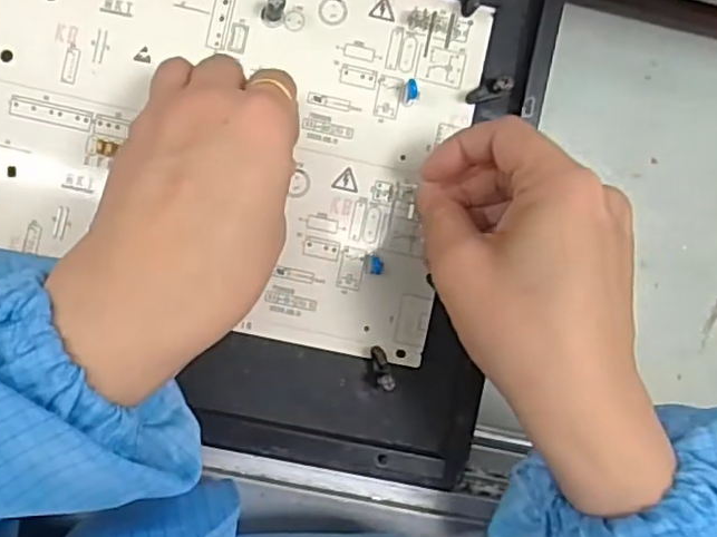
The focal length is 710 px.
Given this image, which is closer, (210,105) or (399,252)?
(210,105)

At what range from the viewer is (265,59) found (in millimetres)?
322

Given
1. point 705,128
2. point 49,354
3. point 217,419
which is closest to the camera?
point 49,354

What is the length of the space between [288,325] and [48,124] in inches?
5.65

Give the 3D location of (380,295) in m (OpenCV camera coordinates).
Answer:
(0.010, 0.013, 0.338)

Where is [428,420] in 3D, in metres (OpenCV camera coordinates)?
(0.032, 0.072, 0.341)

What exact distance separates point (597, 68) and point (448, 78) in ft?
0.546

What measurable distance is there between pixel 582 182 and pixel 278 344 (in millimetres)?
152

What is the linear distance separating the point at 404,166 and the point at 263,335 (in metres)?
0.103

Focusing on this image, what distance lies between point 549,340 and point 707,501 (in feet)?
0.245

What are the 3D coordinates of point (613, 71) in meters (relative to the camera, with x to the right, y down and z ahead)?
(0.160, -0.125, 0.461)

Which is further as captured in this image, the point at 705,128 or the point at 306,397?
the point at 705,128

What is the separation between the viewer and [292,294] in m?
0.330

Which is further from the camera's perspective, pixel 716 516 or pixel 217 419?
pixel 217 419

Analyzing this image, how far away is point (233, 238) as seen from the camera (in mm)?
234

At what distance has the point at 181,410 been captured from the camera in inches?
10.41

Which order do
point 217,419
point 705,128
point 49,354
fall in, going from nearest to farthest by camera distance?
point 49,354, point 217,419, point 705,128

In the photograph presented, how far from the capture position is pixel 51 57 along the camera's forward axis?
0.305 metres

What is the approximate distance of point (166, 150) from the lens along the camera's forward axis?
23.6cm

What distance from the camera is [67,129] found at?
30.9 centimetres

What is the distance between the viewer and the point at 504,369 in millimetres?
262

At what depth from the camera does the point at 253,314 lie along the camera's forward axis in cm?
32.8

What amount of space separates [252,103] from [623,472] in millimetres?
181
